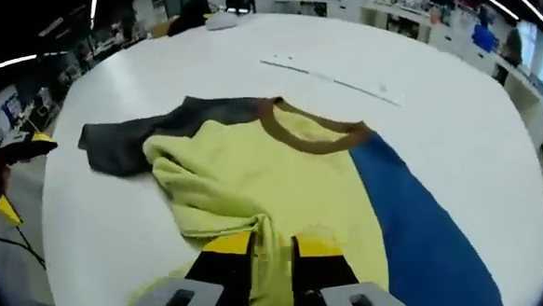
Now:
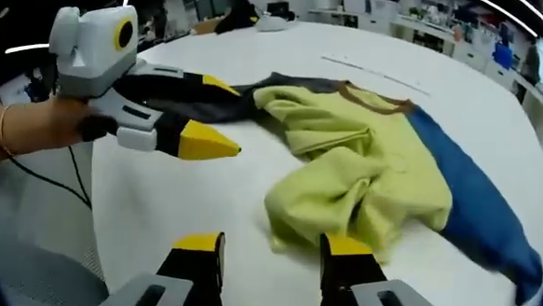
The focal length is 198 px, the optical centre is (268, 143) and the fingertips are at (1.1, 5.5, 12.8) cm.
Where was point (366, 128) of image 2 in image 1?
[258, 214]
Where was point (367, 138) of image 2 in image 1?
[257, 231]
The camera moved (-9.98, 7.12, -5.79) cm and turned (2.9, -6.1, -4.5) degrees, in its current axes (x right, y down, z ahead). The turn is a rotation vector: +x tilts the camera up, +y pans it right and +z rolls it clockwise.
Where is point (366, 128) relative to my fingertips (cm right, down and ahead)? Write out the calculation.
Same point in image 1: (258, 214)
Lens distortion: small
With the camera's turn undone = (258, 214) rotated by (-2.9, 6.1, 4.5) degrees = (273, 225)
Disparity in y = 225 − 128 = 97 px
Pixels from centre = 225 − 143 = 82 px
Depth = (focal length × move down − pixels from centre × move ahead) / disparity = (198 × 7.12 − 82 × (-5.79)) / 97 = (1409.76 − (-474.78)) / 97 = 1884.54 / 97 = 19.4 cm
Right of the camera ≈ 10.6 cm
Down from the camera ≈ -1.7 cm
From the fingertips = (right, down, depth) − fingertips = (10.6, -1.7, 19.4) − (1.1, 5.5, 12.8) = (9.5, -7.2, 6.6) cm
Is that point where the fingertips would close? no
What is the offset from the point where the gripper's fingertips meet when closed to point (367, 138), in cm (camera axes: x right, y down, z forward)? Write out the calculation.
Same point in image 1: (257, 231)
Lens distortion: small
With the camera's turn undone = (257, 231) rotated by (-2.9, 6.1, 4.5) degrees = (271, 243)
Disparity in y = 243 − 138 = 105 px
Pixels from centre = 243 − 143 = 100 px
Depth = (focal length × move down − pixels from centre × move ahead) / disparity = (198 × 7.12 − 100 × (-5.79)) / 105 = (1409.76 − (-579)) / 105 = 1988.76 / 105 = 18.9 cm
Right of the camera ≈ 10.4 cm
Down from the camera ≈ -0.5 cm
From the fingertips = (right, down, depth) − fingertips = (10.4, -0.5, 18.9) − (1.1, 5.5, 12.8) = (9.3, -6.0, 6.1) cm
Is that point where the fingertips would close? no
